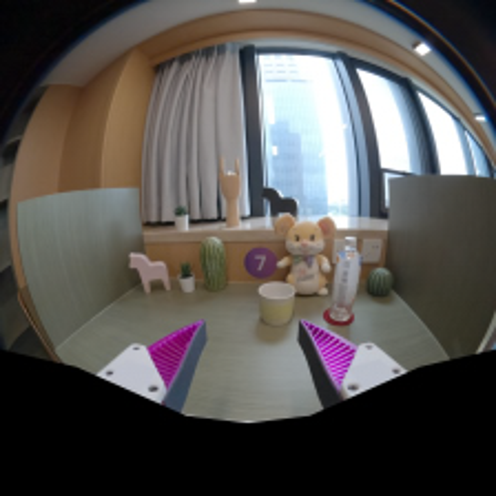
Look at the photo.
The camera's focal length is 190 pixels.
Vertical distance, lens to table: 0.306m
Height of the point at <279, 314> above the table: 0.038m
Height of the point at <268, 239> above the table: 0.168m
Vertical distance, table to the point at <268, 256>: 0.105m
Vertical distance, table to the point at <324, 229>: 0.212m
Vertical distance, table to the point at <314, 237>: 0.192m
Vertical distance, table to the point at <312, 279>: 0.062m
